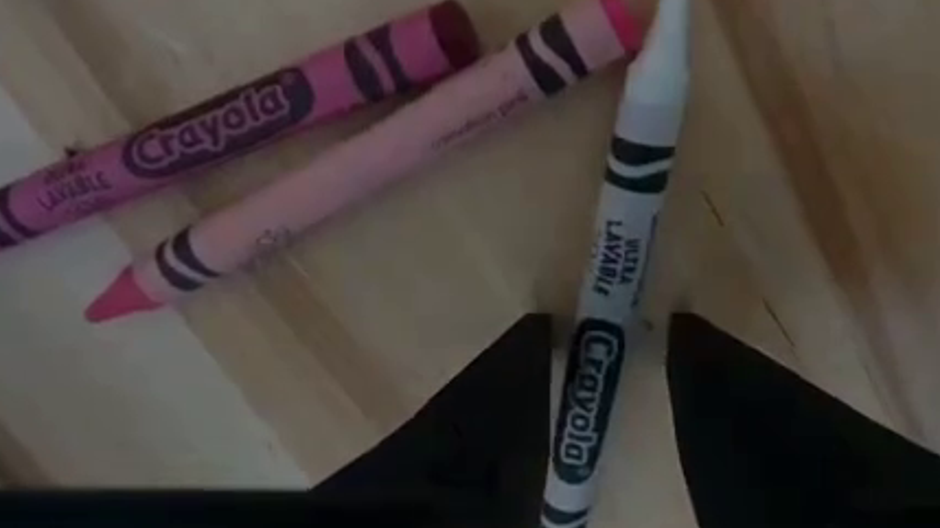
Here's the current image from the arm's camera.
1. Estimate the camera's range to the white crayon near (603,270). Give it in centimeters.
10
